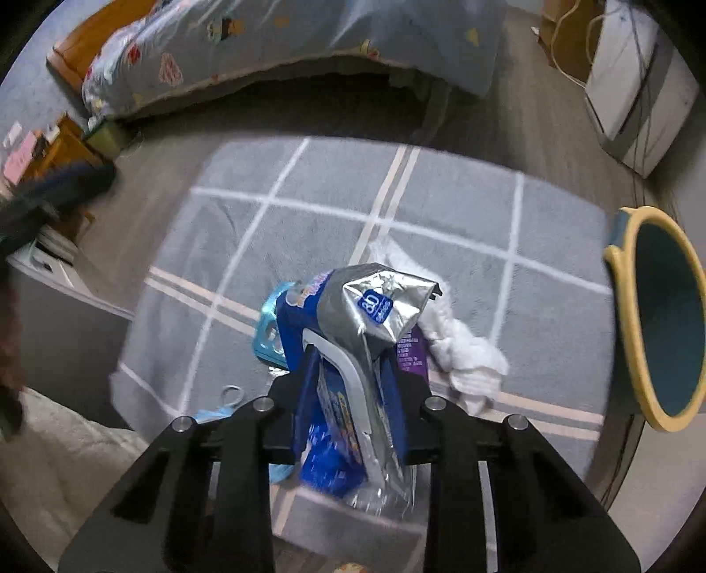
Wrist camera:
**Question:** Do you think the spot at (416, 205) or the spot at (402, 419) is closer to the camera?
**Answer:** spot at (402, 419)

**Question:** Do you think the spot at (310, 85) or the spot at (493, 369) is closer to the camera?
**Answer:** spot at (493, 369)

**Question:** Do you think the spot at (374, 77) or the spot at (278, 350) is closer to the camera?
**Answer:** spot at (278, 350)

**Question:** I'd like to know the distance between the spot at (402, 419) and the spot at (374, 77). I need it in cm. Digits only.
**Answer:** 95.6

**Question:** For this image, determine the depth of the spot at (215, 366). I need it in cm. Digits only.
**Answer:** 22.1

**Question:** If I drew a straight line from the spot at (416, 205) to the spot at (278, 350), how long would it be? I need it in cm. Digits only.
**Answer:** 17.7

